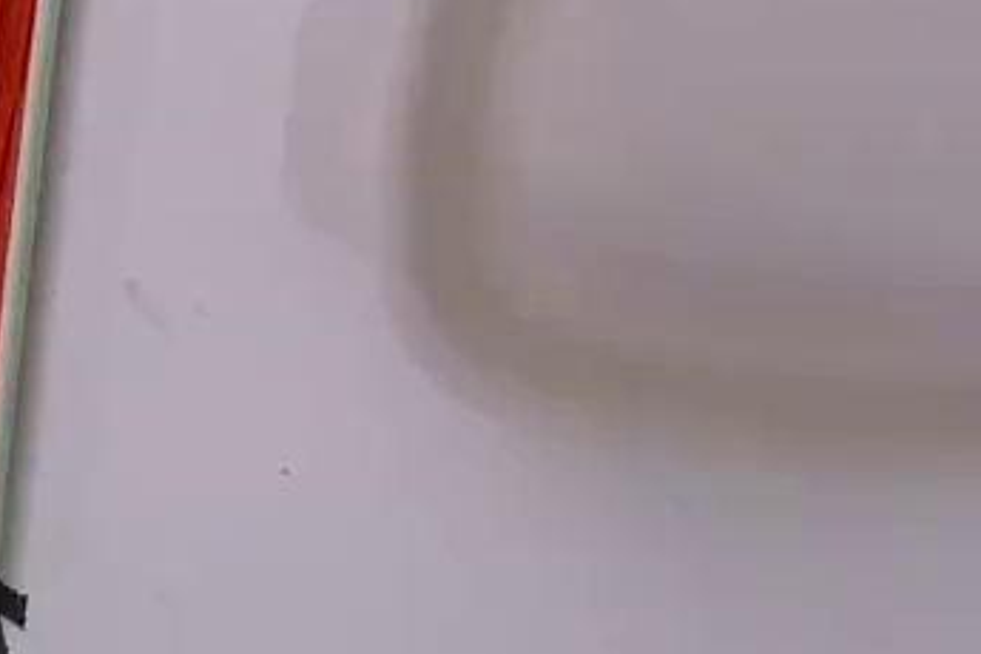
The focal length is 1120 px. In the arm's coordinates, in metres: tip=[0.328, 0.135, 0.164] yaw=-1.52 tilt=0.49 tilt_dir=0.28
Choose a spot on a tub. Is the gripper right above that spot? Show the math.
Tub: at (800, 126)
Spot straight below the gripper: (636, 363)
Offset right in the picture ~ 0.043 m
Offset up in the picture ~ 0.060 m
Picture right, in the arm's axes = (cos(yaw), sin(yaw)) = (cos(-1.52), sin(-1.52)) = (0.051, -0.999)
Picture up, in the arm's axes = (-sin(yaw), cos(yaw)) = (0.999, 0.051)
Move = offset right * picture right + offset up * picture up = 0.043 * (0.051, -0.999) + 0.060 * (0.999, 0.051) = (0.062, -0.040) m
Goal = tip + move = (0.328, 0.135) + (0.062, -0.040) = (0.390, 0.095) m
Distance to move = sqrt(0.062**2 + (-0.040)**2) = 0.074 m
Lined up (within 0.02 m)? 0.074 >= 0.02, so no
